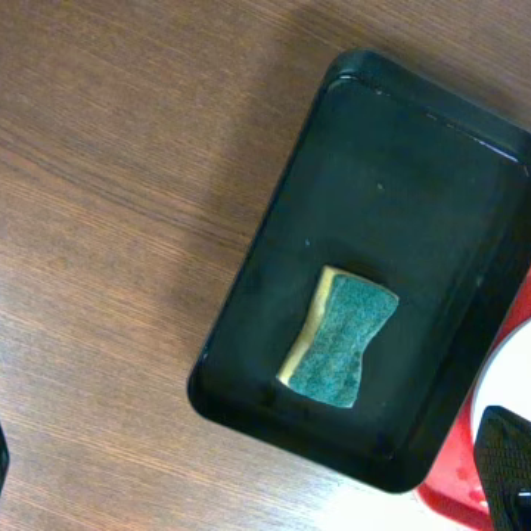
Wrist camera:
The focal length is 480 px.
Question: Looking at the tray @ [422, 189], how wide is it? [inches] Digits only.
Answer: 7.3

Question: wondering how long the sponge is
[inches] Digits only.
Answer: 3.6

Question: How big is the tray @ [422, 189] along its longest side? [inches] Digits only.
Answer: 11.0

Question: how wide would u say the sponge is
[inches] Digits only.
Answer: 1.8

Question: how far the tray @ [422, 189] from the sponge @ [353, 307]
[inches] Digits only.
Answer: 4.2

